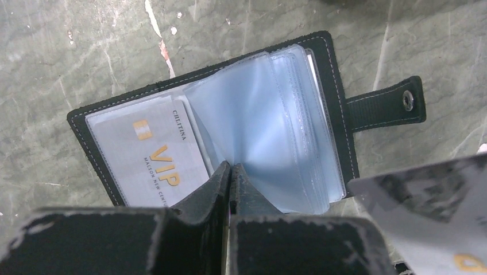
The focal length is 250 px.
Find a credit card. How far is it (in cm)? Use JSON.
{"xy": [144, 136], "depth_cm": 14.8}
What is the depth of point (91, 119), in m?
0.15
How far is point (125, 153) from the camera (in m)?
0.15
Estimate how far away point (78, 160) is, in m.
0.16
